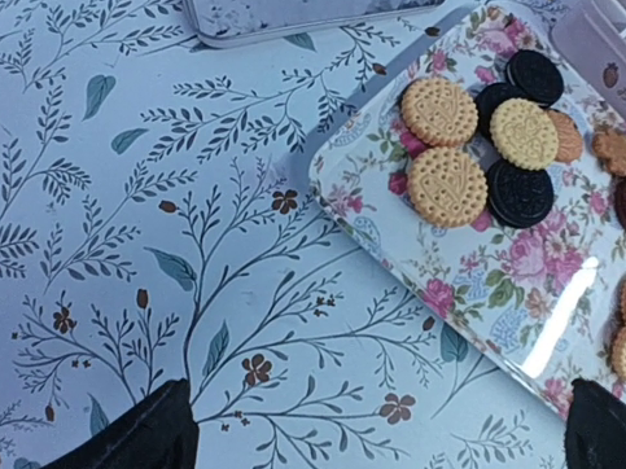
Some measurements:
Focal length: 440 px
The floral tray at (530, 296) is located 18 centimeters from the end effector's fingertips.
Measured at the fingertips, my distance to the brown flower-shaped cookie at (613, 148) is 28 centimeters.
